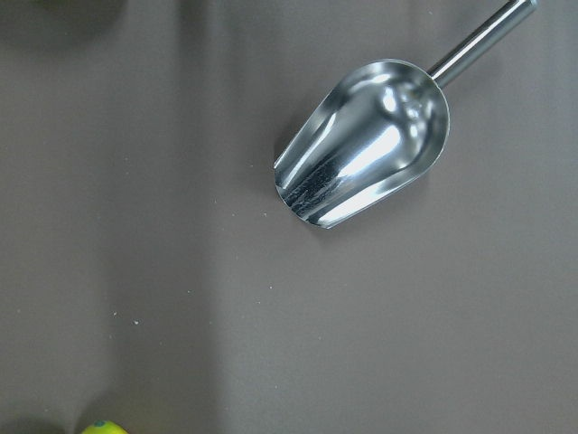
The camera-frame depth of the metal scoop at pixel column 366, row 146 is 13 inches.
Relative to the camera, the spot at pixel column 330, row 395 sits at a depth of 14 inches.
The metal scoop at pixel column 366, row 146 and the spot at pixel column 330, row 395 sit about 9 inches from each other.
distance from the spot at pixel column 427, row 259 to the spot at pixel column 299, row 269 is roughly 4 inches
